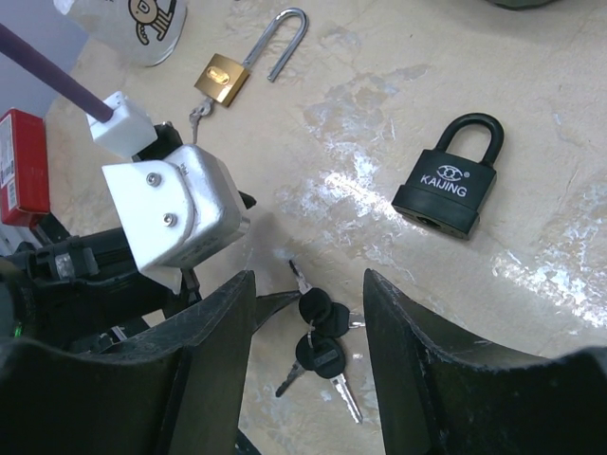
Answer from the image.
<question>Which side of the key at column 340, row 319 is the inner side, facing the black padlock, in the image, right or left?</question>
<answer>right</answer>
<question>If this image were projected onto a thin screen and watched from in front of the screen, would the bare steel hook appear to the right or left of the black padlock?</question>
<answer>left</answer>
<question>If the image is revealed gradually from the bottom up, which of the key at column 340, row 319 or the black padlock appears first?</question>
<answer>the key</answer>
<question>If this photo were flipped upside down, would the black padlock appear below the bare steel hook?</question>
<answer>no</answer>
